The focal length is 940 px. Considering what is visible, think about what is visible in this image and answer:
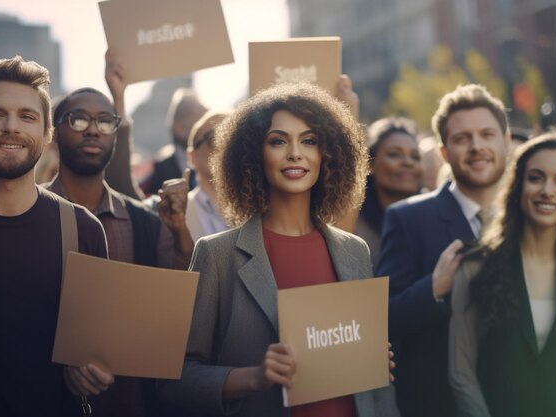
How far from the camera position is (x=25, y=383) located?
3453 mm

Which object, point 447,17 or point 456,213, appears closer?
point 456,213

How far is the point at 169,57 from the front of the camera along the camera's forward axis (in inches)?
204

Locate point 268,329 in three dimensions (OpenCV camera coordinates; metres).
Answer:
(-0.03, 0.43, 3.38)

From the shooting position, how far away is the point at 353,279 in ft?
11.8

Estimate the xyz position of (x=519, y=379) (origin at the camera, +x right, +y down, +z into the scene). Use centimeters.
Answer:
(108, 77, 422)

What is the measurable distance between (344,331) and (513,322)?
1.25 m

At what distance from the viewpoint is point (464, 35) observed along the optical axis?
134 ft

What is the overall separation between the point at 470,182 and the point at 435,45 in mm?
41051

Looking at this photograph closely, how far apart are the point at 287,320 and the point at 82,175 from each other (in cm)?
176

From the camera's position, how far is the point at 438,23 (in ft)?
146

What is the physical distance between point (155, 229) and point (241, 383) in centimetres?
152

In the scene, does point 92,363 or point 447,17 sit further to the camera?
point 447,17

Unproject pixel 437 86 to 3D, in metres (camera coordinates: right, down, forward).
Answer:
(5.37, -4.11, 31.68)

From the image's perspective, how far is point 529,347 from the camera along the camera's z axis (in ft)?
13.9

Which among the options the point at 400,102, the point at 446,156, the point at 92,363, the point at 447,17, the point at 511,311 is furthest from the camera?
the point at 447,17

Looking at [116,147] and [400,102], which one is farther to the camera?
[400,102]

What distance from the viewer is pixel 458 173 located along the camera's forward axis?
5.06 metres

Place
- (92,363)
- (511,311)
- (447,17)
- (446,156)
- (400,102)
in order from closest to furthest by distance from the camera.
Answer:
(92,363), (511,311), (446,156), (400,102), (447,17)

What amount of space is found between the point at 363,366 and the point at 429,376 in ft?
4.63

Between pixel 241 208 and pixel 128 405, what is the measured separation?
1095mm

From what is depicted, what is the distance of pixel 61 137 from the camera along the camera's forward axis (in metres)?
4.59

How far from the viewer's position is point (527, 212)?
14.9ft
